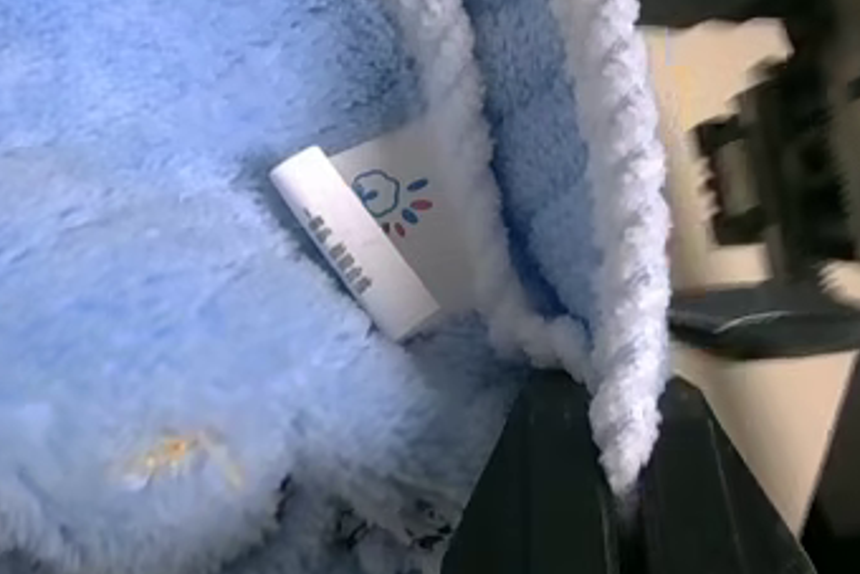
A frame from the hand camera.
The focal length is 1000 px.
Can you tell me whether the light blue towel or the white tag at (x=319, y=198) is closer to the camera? The light blue towel.
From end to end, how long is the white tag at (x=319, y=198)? Approx. 2.7 cm.
